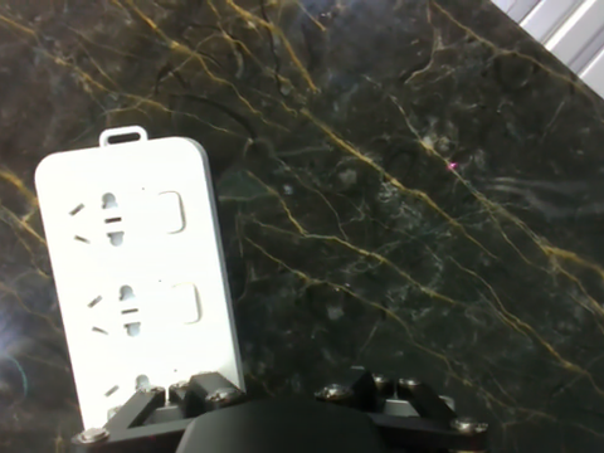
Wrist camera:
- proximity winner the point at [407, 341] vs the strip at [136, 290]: the strip at [136, 290]
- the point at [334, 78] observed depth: 0.278 meters
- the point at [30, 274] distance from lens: 0.278 meters
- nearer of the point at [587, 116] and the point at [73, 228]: the point at [73, 228]
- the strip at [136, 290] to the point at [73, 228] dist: 0.038 meters
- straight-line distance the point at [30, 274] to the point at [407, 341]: 0.192 meters
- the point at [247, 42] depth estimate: 0.273 meters
